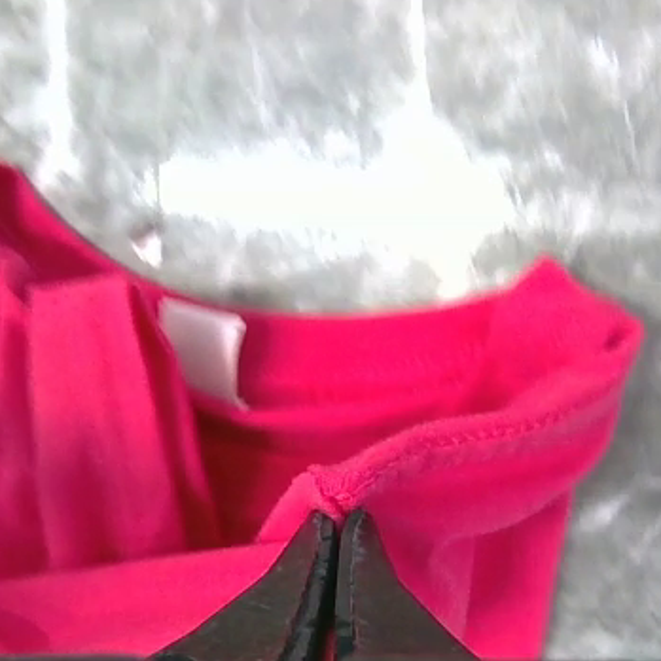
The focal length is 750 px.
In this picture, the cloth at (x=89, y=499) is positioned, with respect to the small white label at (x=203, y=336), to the left.
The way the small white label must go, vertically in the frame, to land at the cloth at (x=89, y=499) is down.
